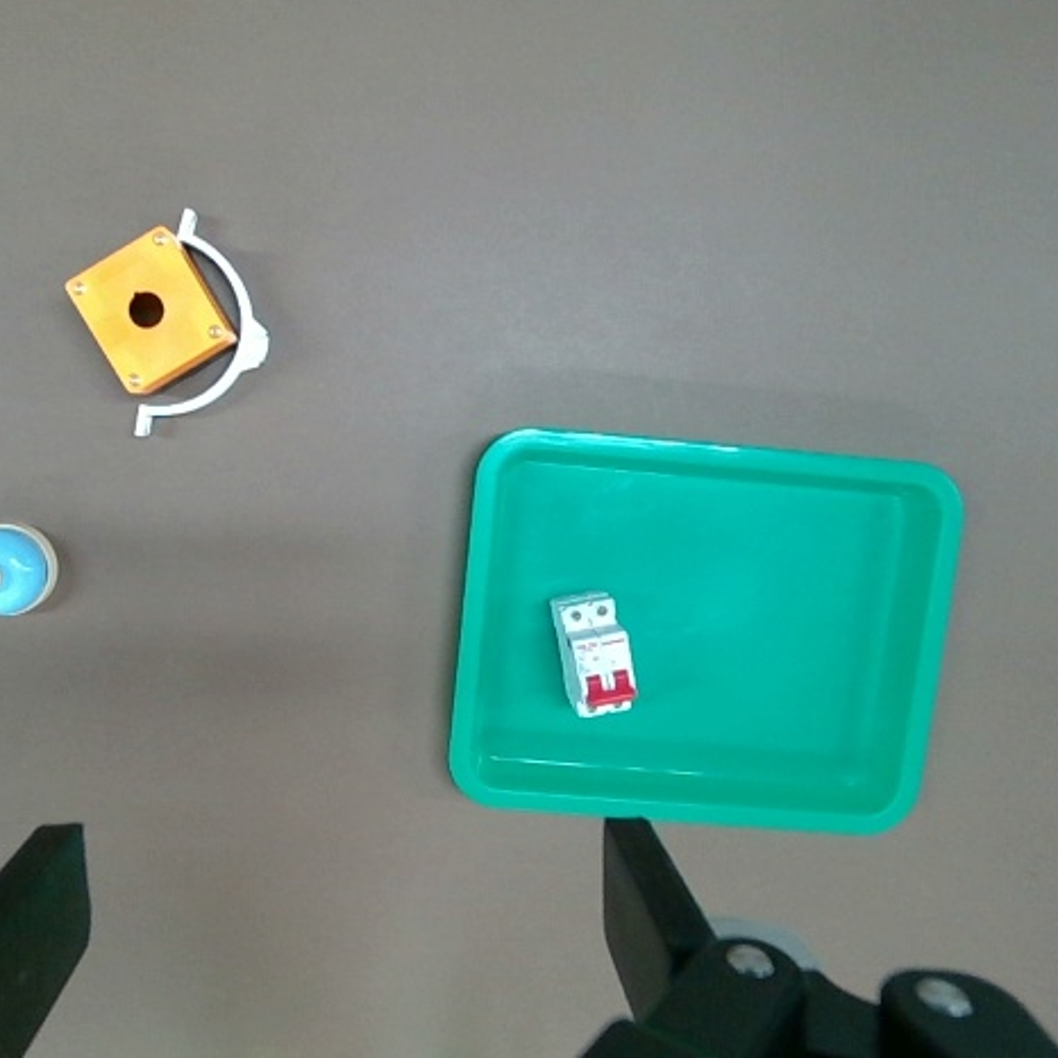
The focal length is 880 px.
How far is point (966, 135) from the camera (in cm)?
58.1
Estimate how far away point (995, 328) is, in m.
0.597
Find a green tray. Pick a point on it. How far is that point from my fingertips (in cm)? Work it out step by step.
Where the fingertips would meet: at (344, 836), depth ≈ 16.4 cm
Green tray: at (777, 580), depth ≈ 61.6 cm
Forward = object depth − fingertip depth = 61.6 − 16.4 = 45.2 cm
Right of the fingertips ≈ 27.4 cm
Down from the fingertips ≈ -1.5 cm
Straight-line distance = √(forward² + right² + down²) = √(45.2² + 27.4² + (-1.5)²) = 52.9 cm
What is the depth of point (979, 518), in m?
0.612
